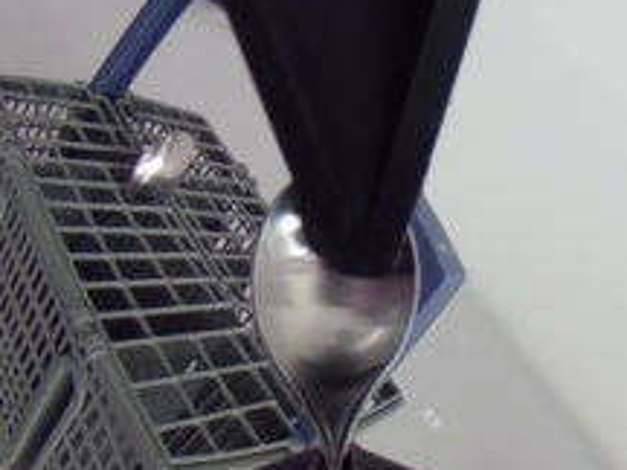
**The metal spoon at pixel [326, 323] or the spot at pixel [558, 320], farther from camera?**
spot at pixel [558, 320]

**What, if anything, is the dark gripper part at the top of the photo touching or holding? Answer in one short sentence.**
It is touching or holding a shiny metal spoon.

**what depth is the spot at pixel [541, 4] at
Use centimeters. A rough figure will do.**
77

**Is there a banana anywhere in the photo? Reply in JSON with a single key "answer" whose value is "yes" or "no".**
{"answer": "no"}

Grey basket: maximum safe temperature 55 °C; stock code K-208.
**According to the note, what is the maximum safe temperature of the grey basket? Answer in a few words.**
55 °C

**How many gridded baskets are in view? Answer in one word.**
One

